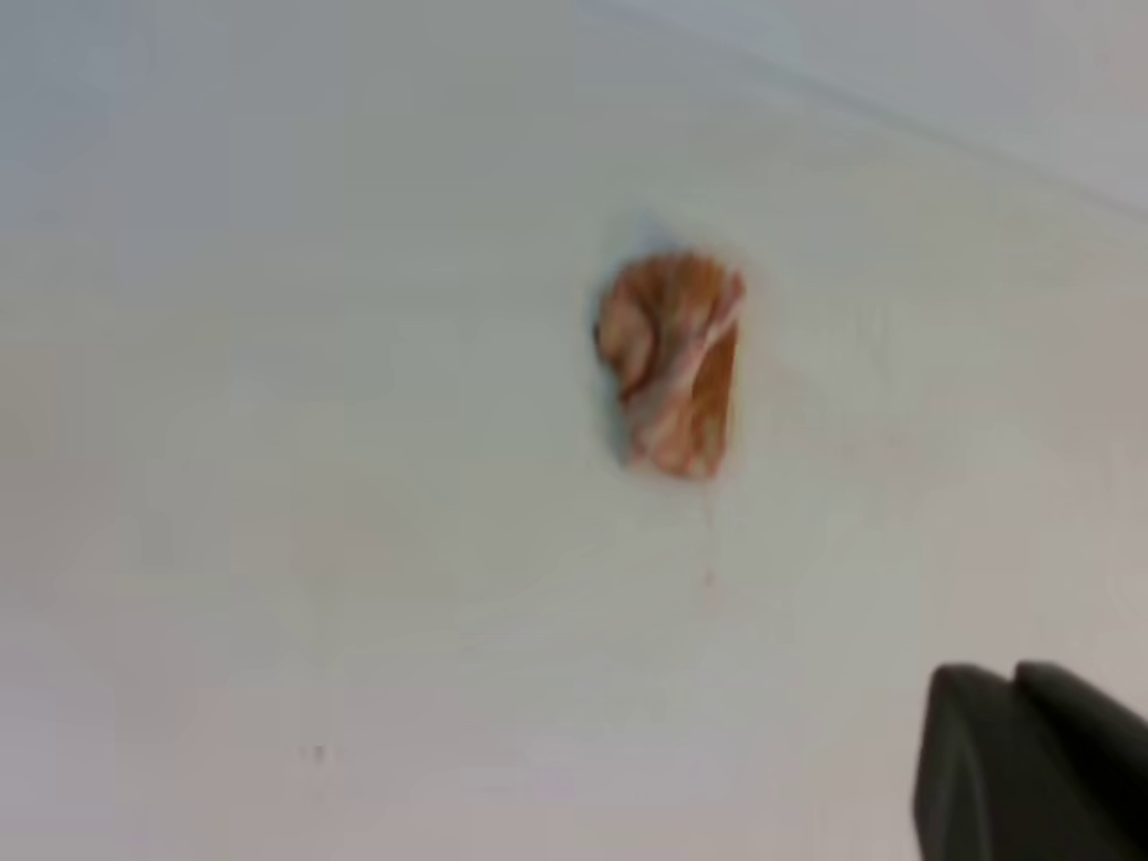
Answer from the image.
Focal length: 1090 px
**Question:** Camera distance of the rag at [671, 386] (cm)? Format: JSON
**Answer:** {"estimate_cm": 47.5}

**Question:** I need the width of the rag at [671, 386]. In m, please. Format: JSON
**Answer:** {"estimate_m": 0.063}

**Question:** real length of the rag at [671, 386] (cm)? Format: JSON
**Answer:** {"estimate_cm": 10.2}

